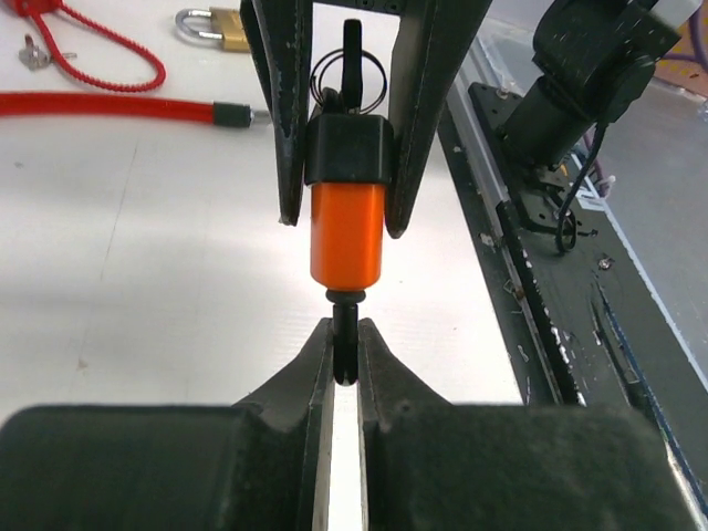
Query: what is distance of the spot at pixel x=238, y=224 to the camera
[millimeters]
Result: Close to 264 millimeters.
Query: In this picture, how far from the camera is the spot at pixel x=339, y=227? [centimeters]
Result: The camera is 10.4 centimeters from the spot at pixel x=339, y=227.
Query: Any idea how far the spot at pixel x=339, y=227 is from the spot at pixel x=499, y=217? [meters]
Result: ~0.295 meters
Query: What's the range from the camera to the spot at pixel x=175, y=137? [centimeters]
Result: Somewhere near 28.7 centimeters.
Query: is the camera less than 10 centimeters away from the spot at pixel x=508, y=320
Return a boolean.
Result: false
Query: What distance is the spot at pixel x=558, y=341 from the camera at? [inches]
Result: 11.6 inches or so.
